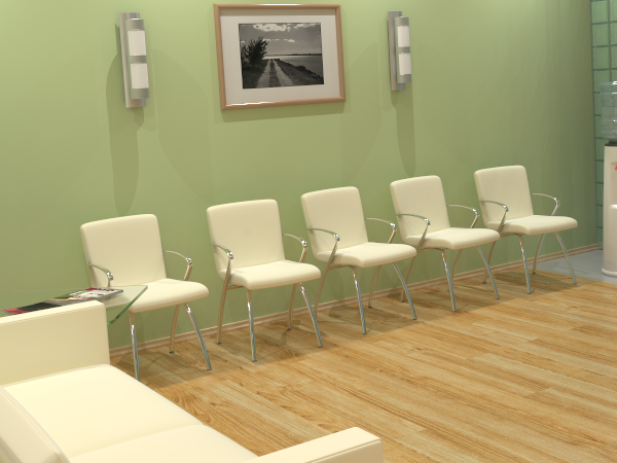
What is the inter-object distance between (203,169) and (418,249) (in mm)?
1640

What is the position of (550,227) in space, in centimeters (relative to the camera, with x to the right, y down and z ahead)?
(178, -3, 667)

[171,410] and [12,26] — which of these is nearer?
[171,410]

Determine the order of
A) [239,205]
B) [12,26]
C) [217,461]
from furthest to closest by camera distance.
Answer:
[239,205] > [12,26] > [217,461]

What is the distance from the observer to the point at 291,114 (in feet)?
20.7

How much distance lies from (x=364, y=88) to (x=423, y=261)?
56.6 inches

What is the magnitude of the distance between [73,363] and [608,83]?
185 inches

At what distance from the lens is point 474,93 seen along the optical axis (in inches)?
283

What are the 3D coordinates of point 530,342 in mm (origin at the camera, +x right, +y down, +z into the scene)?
(1336, 664, 5509)

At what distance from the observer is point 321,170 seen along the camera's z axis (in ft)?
21.3

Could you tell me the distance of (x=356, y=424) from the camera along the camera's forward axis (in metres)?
4.40

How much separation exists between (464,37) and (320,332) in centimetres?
268

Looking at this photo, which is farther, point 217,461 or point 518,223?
point 518,223

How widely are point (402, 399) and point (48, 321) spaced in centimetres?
184

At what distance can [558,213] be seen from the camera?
7829mm

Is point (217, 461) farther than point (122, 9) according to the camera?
No

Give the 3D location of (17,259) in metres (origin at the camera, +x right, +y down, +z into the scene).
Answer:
(-1.70, 0.16, 5.42)

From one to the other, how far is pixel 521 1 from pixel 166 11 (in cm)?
316

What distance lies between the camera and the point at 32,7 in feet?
17.4

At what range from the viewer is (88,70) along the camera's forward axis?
552 cm

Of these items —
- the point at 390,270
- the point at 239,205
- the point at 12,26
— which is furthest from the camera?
the point at 390,270

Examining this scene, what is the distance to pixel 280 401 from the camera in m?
4.78

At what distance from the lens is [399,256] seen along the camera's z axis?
600 centimetres
